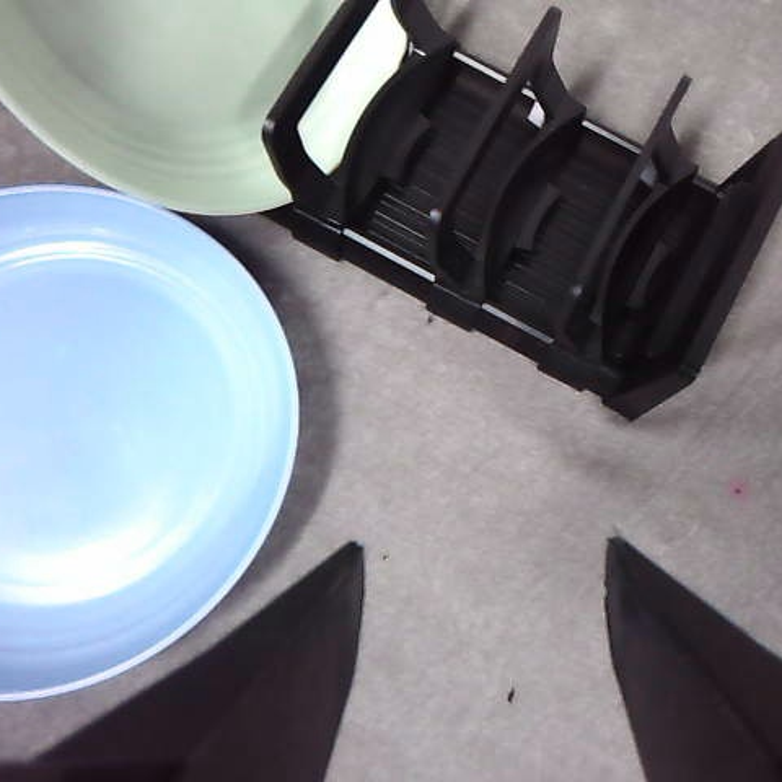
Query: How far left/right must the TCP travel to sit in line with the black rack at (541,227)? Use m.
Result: Right 0.027 m.
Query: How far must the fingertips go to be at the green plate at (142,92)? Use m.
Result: 0.249 m.
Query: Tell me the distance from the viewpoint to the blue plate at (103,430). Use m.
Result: 0.307 m.
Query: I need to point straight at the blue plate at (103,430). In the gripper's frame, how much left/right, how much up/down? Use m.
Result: Left 0.158 m and down 0.055 m.
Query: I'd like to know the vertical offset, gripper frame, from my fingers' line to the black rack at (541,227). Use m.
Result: Up 0.019 m.
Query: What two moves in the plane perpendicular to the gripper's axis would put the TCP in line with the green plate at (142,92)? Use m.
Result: Left 0.130 m and up 0.076 m.
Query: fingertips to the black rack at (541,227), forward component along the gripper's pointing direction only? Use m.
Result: 0.242 m.
